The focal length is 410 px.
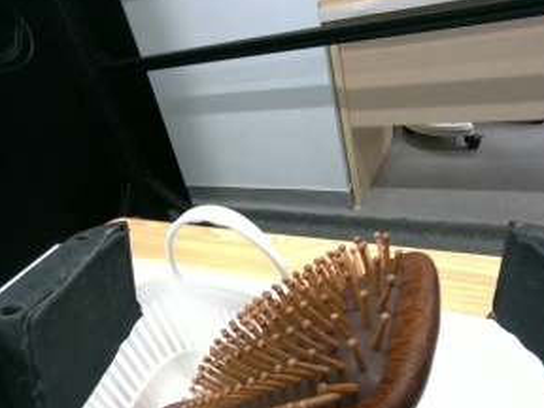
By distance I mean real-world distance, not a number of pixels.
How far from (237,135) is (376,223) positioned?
0.640 m

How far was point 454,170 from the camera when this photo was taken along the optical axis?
5.305 ft

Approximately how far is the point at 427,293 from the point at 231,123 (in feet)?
5.025

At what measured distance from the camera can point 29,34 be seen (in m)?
1.297

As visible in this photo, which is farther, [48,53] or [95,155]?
[95,155]

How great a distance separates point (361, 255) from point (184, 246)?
0.381 meters

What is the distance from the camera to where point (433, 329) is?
4.95 inches

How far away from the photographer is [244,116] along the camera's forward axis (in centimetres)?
156.8

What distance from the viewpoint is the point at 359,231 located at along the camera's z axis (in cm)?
145.1

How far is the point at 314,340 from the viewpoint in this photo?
0.453ft

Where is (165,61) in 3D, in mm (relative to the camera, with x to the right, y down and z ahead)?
(-311, -416, 1209)

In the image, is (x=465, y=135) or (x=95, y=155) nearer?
(x=95, y=155)

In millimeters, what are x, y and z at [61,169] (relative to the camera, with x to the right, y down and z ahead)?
(-730, -121, 1431)

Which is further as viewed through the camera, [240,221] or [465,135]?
[465,135]

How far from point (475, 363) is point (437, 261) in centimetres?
13.3

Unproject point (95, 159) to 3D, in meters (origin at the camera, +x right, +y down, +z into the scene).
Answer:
(-0.649, -0.163, 1.520)

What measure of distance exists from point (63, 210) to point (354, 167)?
1054 millimetres

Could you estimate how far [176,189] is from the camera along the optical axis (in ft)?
5.615

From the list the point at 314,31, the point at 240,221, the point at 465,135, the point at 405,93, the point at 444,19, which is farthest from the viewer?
the point at 465,135

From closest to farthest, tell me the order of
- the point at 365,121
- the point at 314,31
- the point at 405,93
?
the point at 314,31 < the point at 405,93 < the point at 365,121

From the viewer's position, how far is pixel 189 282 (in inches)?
10.40

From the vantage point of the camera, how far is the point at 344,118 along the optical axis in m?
1.400

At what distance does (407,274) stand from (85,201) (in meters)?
1.560
